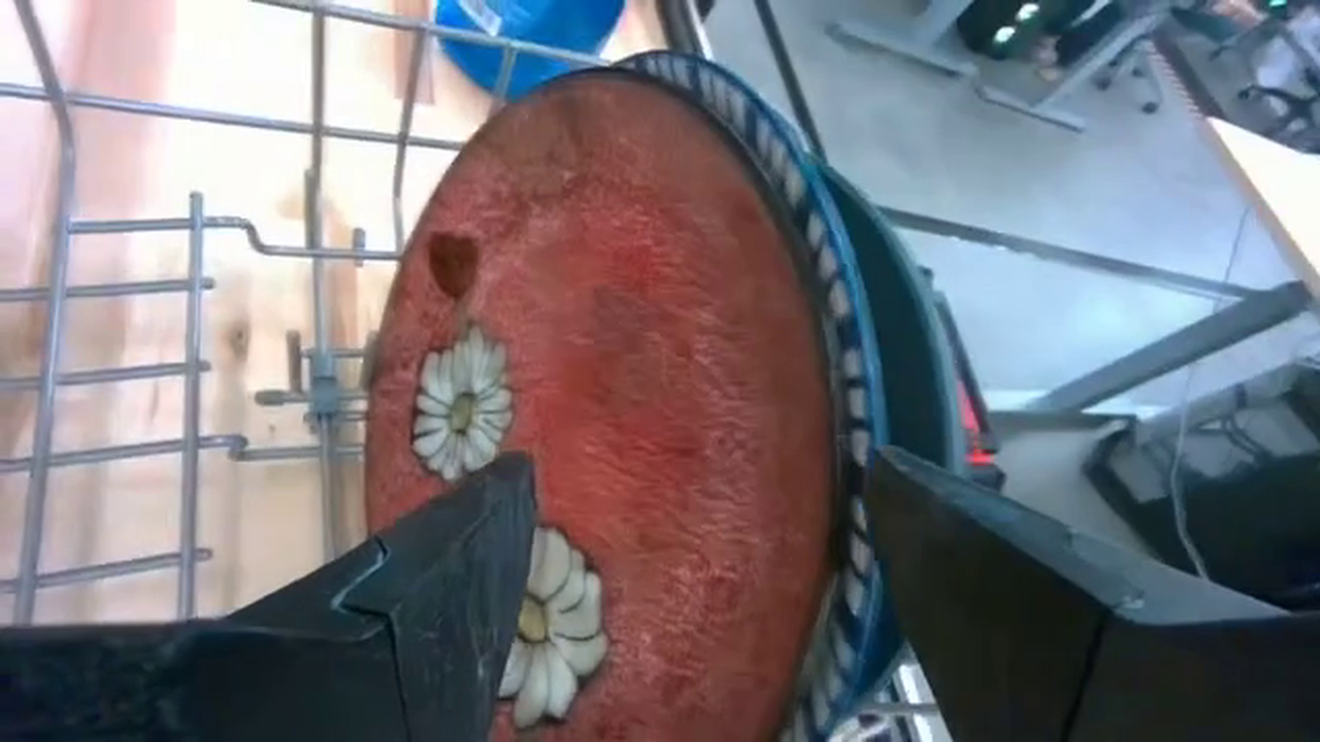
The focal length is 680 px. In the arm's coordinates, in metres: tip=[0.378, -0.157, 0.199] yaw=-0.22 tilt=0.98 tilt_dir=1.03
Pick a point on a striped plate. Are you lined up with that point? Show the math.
Striped plate: pixel (819, 246)
Going straight down, the gripper lands at: (464, 652)
Gap right in the picture ≈ 0.019 m
Gap up in the picture ≈ 0.048 m
Picture right, in the arm's axes = (cos(yaw), sin(yaw)) = (cos(-0.22), sin(-0.22)) = (0.976, -0.218)
Picture up, in the arm's axes = (-sin(yaw), cos(yaw)) = (0.218, 0.976)
Move = gap right × picture right + gap up × picture up = 0.019 × (0.976, -0.218) + 0.048 × (0.218, 0.976) = (0.029, 0.043) m
New position = tip + move = (0.378, -0.157) + (0.029, 0.043) = (0.407, -0.114) m
Length of the move = √(0.029² + 0.043²) = 0.052 m
Lined up (within 0.02 m)? 0.052 ≥ 0.02, so no
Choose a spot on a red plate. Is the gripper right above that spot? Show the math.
Red plate: pixel (617, 392)
Going straight down, the gripper lands at: (464, 652)
Gap right in the picture ≈ 0.009 m
Gap up in the picture ≈ 0.053 m
Picture right, in the arm's axes = (cos(yaw), sin(yaw)) = (cos(-0.22), sin(-0.22)) = (0.976, -0.218)
Picture up, in the arm's axes = (-sin(yaw), cos(yaw)) = (0.218, 0.976)
Move = gap right × picture right + gap up × picture up = 0.009 × (0.976, -0.218) + 0.053 × (0.218, 0.976) = (0.020, 0.050) m
New position = tip + move = (0.378, -0.157) + (0.020, 0.050) = (0.398, -0.107) m
Length of the move = √(0.020² + 0.050²) = 0.054 m
Lined up (within 0.02 m)? 0.054 ≥ 0.02, so no
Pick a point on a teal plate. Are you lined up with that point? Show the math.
Teal plate: pixel (889, 328)
Going straight down, the gripper lands at: (464, 652)
Gap right in the picture ≈ 0.041 m
Gap up in the picture ≈ 0.040 m
Picture right, in the arm's axes = (cos(yaw), sin(yaw)) = (cos(-0.22), sin(-0.22)) = (0.976, -0.218)
Picture up, in the arm's axes = (-sin(yaw), cos(yaw)) = (0.218, 0.976)
Move = gap right × picture right + gap up × picture up = 0.041 × (0.976, -0.218) + 0.040 × (0.218, 0.976) = (0.049, 0.030) m
New position = tip + move = (0.378, -0.157) + (0.049, 0.030) = (0.427, -0.127) m
Length of the move = √(0.049² + 0.030²) = 0.057 m
Lined up (within 0.02 m)? 0.057 ≥ 0.02, so no
